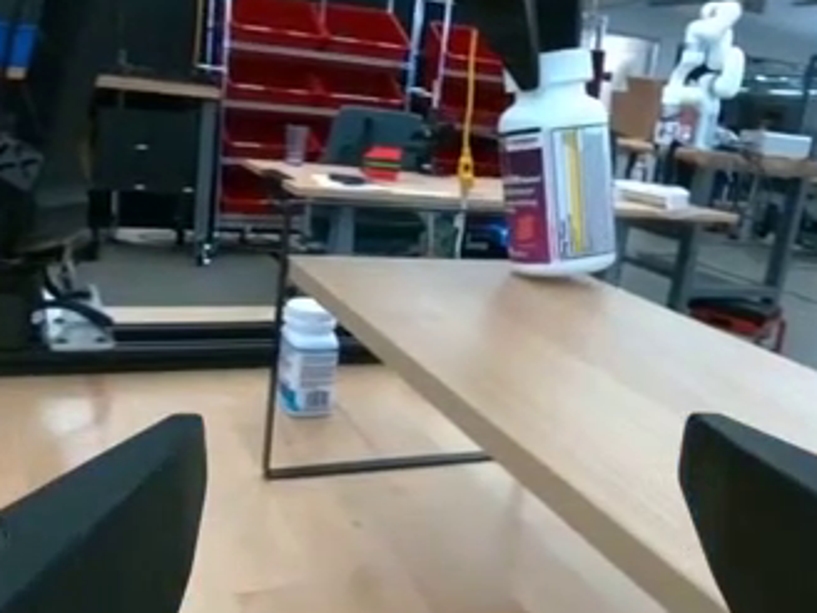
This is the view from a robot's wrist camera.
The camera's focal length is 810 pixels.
Tell me which way, left or right, the TCP should go for the red label at (x=554, y=168). Right.
In the direction the gripper is pointing, how far off is the red label at (x=554, y=168)? No need to be exact. Write numbers in words. Thirty-eight centimetres.
